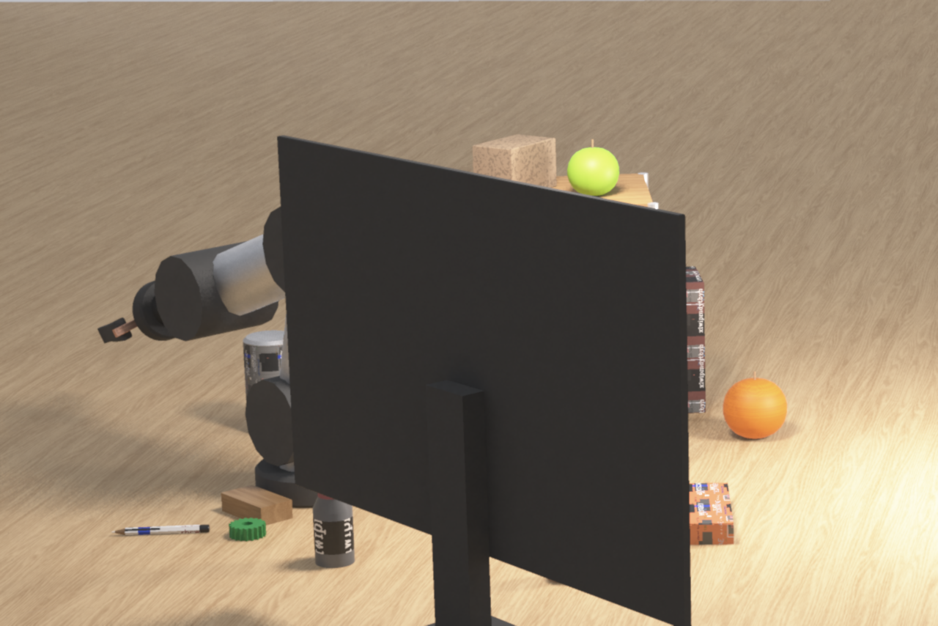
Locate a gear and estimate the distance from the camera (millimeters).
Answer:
(247, 529), 2908 millimeters

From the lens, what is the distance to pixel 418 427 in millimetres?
2519

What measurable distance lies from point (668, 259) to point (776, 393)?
104.1 cm

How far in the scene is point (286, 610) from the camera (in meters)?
2.69

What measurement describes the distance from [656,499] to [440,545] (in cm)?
29.3

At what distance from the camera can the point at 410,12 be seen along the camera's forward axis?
292.53 inches

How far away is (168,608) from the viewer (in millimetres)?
2707

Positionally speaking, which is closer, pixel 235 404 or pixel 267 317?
pixel 267 317

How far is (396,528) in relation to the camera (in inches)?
115.58

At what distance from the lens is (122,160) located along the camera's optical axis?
527.9 centimetres

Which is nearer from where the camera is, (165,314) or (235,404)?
(165,314)

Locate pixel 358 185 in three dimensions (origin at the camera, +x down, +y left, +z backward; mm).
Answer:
(-122, 105, -2527)

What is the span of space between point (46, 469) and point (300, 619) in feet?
2.14

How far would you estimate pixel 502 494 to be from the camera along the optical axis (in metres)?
2.43

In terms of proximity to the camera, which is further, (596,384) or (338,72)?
(338,72)

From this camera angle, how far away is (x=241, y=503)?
117.51 inches

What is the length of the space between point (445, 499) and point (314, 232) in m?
0.32

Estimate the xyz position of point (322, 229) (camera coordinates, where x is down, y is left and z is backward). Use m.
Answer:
(-0.081, 0.143, -2.588)

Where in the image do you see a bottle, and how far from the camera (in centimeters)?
(333,533), 280.4 centimeters
